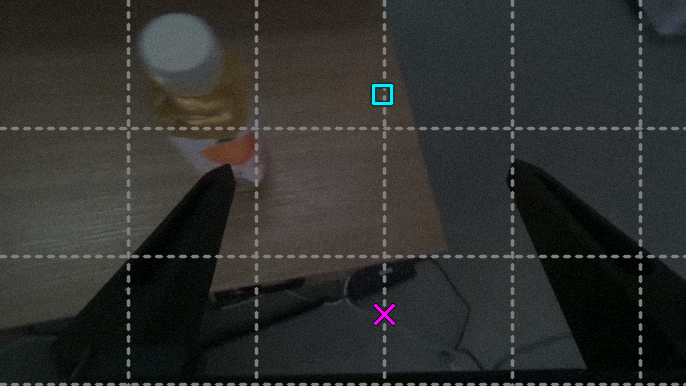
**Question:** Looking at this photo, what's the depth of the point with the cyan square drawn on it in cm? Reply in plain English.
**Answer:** The camera is 39.0 cm from the point with the cyan square drawn on it.

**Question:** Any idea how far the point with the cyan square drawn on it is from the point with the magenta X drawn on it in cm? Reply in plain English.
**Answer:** It comes to 81.2 cm.

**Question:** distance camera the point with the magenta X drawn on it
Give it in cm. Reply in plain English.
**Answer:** Somewhere near 104.4 cm.

